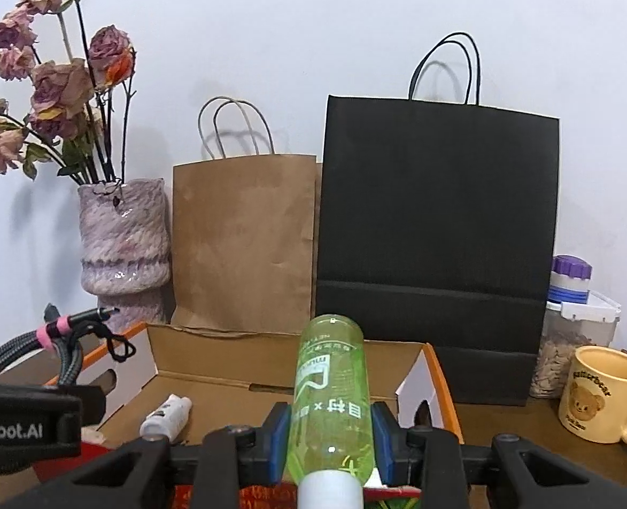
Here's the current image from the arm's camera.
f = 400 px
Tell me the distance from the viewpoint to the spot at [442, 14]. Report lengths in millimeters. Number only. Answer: 457
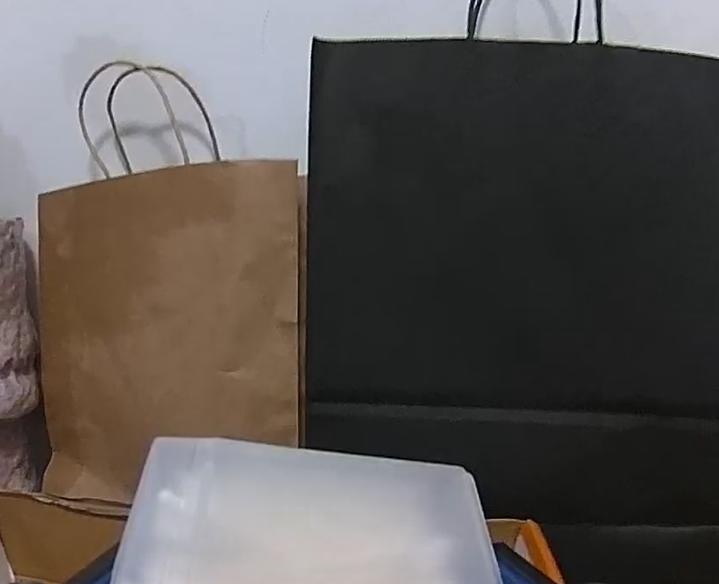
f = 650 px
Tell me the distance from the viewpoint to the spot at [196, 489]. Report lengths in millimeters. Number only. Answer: 124
